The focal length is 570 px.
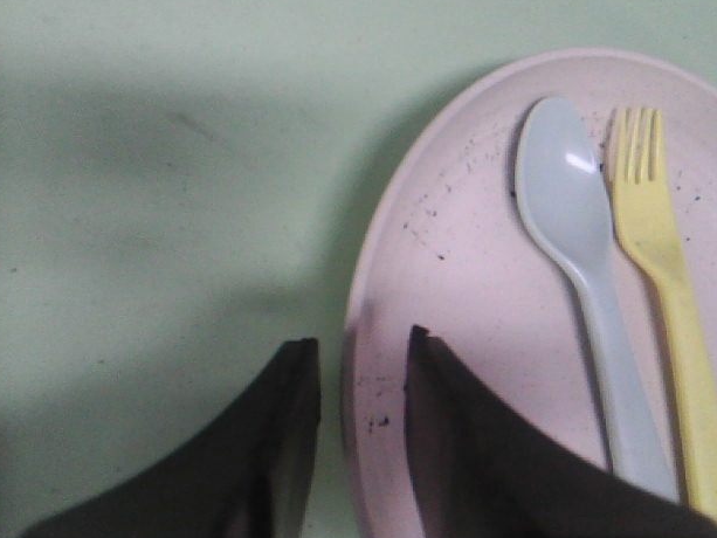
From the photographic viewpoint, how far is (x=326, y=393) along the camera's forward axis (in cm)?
15.0

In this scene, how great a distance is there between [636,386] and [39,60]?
19.0cm

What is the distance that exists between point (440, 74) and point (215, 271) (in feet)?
0.309

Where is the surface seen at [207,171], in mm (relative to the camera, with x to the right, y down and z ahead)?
(-39, -25, 146)

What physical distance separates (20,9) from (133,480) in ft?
0.395

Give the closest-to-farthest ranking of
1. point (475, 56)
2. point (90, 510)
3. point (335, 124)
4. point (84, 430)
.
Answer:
1. point (90, 510)
2. point (84, 430)
3. point (335, 124)
4. point (475, 56)

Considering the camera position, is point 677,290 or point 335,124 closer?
point 335,124

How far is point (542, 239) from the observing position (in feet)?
0.572

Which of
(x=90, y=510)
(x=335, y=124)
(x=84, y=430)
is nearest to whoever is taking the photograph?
(x=90, y=510)

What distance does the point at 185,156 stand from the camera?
145 millimetres

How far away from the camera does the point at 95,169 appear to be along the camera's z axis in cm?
13.6

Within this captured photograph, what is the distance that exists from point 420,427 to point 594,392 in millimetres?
90

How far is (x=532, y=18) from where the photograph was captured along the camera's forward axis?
0.198 meters

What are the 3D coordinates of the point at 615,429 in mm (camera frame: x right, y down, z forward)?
(76, 48, 173)

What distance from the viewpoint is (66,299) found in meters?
0.130

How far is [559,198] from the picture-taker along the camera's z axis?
17.6 centimetres

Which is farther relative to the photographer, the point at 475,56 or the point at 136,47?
the point at 475,56

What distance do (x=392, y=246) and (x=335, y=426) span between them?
0.160 feet

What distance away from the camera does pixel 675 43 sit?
22.9 cm

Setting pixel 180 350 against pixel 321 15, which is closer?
pixel 180 350

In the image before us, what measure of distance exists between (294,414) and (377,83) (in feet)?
0.364

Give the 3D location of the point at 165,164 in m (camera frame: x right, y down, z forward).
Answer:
(-0.048, -0.026, 0.143)

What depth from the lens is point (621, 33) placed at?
0.217 metres
